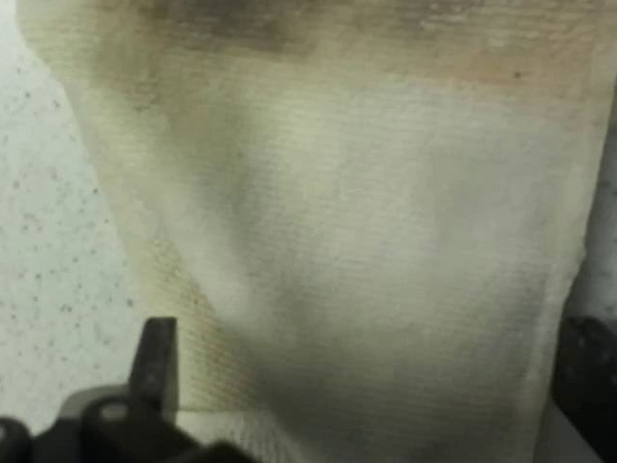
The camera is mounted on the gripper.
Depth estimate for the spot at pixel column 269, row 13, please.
It's about 15.8 cm away.
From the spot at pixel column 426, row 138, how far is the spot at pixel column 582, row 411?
I'd say 6.6 cm.
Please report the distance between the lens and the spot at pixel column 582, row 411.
15.4 cm.
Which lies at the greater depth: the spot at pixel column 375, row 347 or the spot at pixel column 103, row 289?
It's the spot at pixel column 103, row 289.
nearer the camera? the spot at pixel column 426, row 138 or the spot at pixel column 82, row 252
The closer one is the spot at pixel column 426, row 138.
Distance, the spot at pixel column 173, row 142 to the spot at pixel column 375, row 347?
It's about 6.6 cm.
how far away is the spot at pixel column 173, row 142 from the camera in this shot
I'd estimate 15.9 cm.
